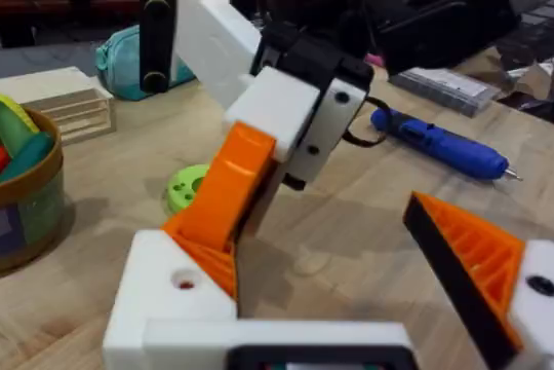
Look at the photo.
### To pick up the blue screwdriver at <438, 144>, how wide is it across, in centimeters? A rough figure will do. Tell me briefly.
I'd put it at 5 cm.

